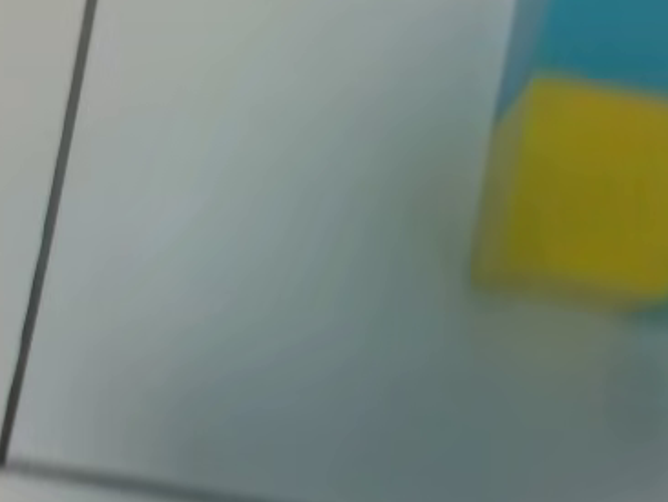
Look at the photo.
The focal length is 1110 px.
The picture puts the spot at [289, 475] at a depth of 0.262 meters.
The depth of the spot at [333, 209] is 0.271 meters.
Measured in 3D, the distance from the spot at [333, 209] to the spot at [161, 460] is 0.072 meters.
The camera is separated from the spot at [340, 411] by 0.265 meters.
